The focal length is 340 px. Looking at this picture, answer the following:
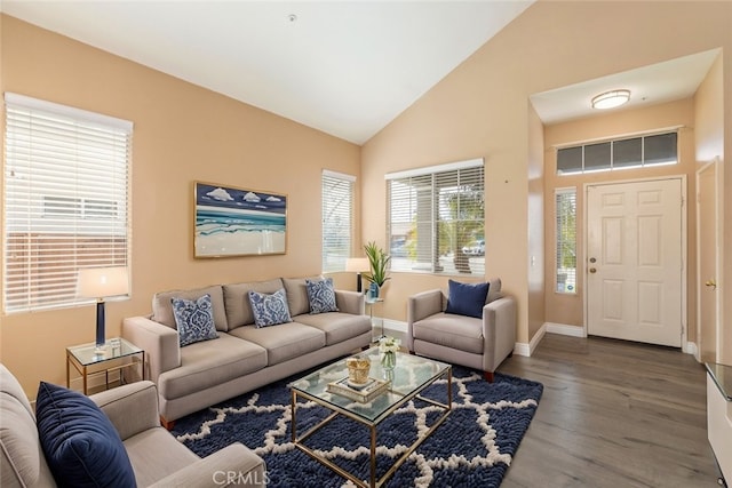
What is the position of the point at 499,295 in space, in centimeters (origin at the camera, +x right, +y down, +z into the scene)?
(151, 58, 387)

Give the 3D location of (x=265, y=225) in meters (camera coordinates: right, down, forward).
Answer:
(-1.19, -0.22, 4.06)

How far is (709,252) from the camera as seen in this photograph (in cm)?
343

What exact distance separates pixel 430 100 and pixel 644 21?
222cm

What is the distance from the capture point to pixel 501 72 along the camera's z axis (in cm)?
395

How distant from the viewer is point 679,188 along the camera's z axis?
395cm

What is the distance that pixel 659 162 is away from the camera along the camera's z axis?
13.4 feet

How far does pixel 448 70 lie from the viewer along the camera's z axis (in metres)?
4.30

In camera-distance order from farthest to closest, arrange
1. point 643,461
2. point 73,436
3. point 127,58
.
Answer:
point 127,58, point 643,461, point 73,436

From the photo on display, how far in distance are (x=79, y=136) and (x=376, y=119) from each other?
3371 millimetres

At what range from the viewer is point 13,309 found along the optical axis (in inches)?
97.0

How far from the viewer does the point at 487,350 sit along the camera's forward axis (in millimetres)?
3131

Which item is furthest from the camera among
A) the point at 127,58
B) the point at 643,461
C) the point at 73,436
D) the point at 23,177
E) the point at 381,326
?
the point at 381,326

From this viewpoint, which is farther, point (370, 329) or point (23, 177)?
point (370, 329)

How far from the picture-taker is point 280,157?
4238 mm

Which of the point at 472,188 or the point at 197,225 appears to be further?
the point at 472,188

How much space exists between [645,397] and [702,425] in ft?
1.48

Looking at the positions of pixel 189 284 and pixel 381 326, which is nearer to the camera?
pixel 189 284

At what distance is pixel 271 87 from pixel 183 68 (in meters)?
0.87

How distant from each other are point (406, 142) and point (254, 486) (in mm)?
4416

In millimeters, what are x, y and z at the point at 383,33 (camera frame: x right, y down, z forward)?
(179, -2121, 3445)

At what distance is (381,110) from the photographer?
15.4ft

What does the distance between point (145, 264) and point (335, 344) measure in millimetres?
1916
